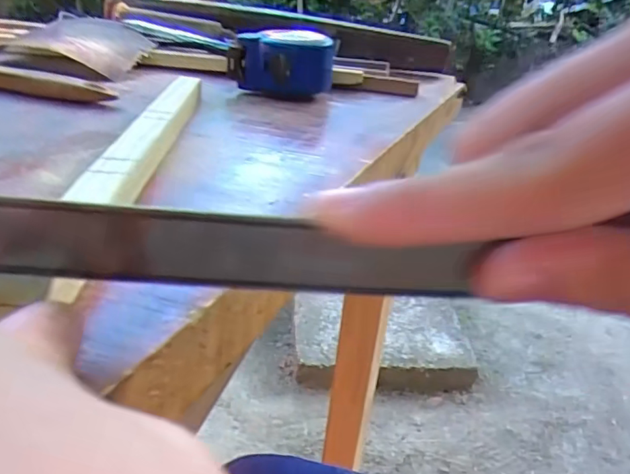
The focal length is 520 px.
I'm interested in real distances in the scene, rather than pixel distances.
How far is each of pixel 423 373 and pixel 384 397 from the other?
0.128 meters

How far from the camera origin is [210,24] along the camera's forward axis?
0.514 metres

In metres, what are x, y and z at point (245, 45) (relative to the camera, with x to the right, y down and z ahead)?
(-0.049, -0.133, 0.360)

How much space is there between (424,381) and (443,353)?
104mm

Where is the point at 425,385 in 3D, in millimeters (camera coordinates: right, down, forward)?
(295, 396, 1385)

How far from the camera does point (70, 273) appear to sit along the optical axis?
122 mm

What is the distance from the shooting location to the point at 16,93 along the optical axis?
30.7 cm

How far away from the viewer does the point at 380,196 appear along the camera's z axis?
0.367 feet

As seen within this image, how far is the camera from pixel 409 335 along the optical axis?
4.902ft

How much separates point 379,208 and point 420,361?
1379 millimetres

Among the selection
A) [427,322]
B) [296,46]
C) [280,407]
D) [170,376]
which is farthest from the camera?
[427,322]

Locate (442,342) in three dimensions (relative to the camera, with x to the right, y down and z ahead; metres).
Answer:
(0.366, 0.301, 1.483)

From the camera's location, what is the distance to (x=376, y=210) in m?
0.110

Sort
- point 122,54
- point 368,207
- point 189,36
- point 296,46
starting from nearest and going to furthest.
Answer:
1. point 368,207
2. point 296,46
3. point 122,54
4. point 189,36

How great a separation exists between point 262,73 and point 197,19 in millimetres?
207

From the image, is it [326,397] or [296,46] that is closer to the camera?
[296,46]

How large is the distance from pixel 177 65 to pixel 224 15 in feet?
0.407

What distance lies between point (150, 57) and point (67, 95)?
0.447 feet

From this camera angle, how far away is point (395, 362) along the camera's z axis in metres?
1.402

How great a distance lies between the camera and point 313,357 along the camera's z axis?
4.506ft

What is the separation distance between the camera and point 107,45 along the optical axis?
0.392 metres

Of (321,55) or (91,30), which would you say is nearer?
(321,55)

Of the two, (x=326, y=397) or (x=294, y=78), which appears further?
(x=326, y=397)
